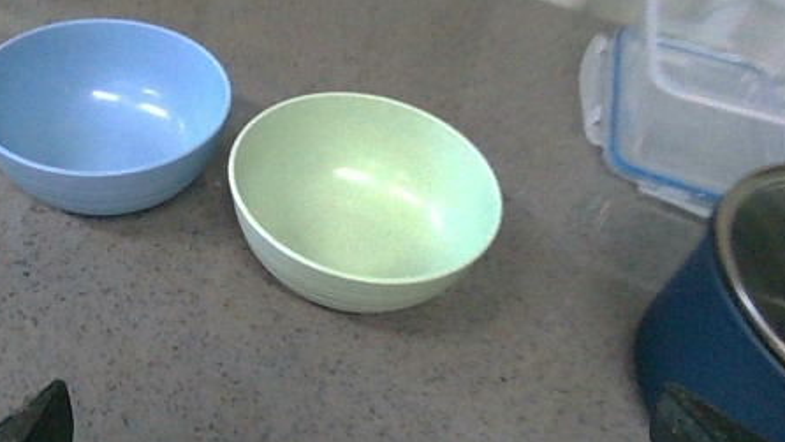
Question: Going 10 cm along the direction the fingers point: short of the green bowl at (365, 199) still?
Answer: yes

Question: Measure the sideways offset of the green bowl at (365, 199) from the jaws. (Unit: centimeters) Use signs: + is right.
Answer: 3.3

Question: I'm aiming for the blue bowl at (97, 111): left or right from here?
Answer: left

Question: how far ahead along the gripper direction is the blue bowl at (97, 111)
(Unit: centimeters)
Answer: 32.0

